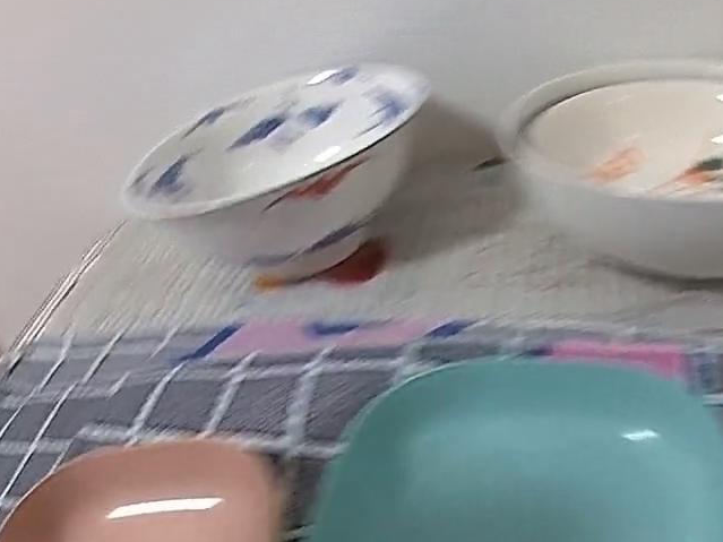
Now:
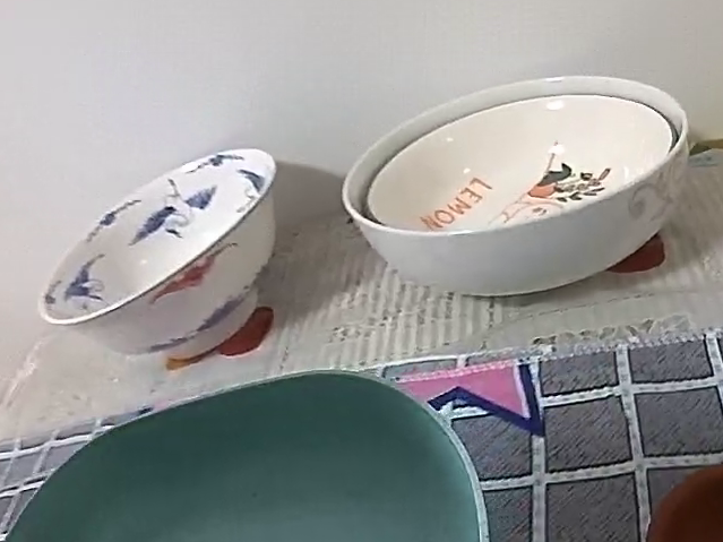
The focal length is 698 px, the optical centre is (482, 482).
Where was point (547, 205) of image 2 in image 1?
[707, 191]
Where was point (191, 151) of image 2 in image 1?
[327, 58]
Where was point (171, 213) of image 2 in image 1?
[281, 124]
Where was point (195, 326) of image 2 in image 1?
[304, 245]
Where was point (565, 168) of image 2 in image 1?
out of view
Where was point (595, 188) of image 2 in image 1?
out of view
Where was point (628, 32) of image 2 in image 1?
out of view
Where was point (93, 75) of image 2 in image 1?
out of view
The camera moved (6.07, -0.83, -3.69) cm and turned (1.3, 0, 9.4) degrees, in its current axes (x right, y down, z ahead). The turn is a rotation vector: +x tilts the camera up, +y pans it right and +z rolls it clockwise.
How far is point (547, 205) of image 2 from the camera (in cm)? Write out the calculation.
Match in image 1: (707, 191)
Lens distortion: too large to triangulate
Estimated depth ~ 39.8 cm
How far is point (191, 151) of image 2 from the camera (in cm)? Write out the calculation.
Match in image 1: (327, 58)
Lens distortion: too large to triangulate
Estimated depth ~ 44.7 cm
